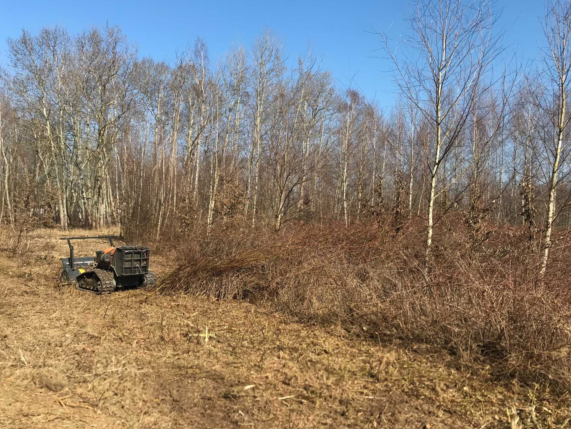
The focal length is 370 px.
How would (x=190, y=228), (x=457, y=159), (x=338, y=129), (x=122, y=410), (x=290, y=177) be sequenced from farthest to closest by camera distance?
(x=338, y=129) > (x=190, y=228) > (x=290, y=177) > (x=457, y=159) > (x=122, y=410)

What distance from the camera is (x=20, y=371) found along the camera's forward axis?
3.59 metres

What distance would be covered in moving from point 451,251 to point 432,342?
256 centimetres

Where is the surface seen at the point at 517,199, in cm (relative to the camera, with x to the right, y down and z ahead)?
(907, -58, 1439)

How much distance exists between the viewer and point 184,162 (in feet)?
50.8

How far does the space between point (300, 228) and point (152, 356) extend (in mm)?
5505

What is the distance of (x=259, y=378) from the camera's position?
355 cm

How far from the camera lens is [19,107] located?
20559 millimetres

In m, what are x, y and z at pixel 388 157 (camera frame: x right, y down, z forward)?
(6.96, -3.85, 24.69)

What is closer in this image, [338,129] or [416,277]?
[416,277]

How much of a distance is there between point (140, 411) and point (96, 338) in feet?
6.64

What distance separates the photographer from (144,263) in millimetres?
7365

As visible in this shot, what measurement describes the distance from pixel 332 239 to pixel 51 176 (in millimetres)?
23435

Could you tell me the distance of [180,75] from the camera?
1568 centimetres

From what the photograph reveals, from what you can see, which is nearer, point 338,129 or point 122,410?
point 122,410

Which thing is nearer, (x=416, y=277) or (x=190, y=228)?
(x=416, y=277)

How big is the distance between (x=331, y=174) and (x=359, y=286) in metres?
15.7

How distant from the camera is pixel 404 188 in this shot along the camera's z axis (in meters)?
9.44

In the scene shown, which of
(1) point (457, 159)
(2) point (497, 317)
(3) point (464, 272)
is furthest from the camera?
(1) point (457, 159)

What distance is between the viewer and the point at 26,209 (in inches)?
445

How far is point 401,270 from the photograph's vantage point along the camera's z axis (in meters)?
6.09

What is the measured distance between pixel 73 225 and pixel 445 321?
1023 inches

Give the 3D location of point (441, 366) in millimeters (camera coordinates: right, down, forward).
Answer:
(1627, 1581, 3838)
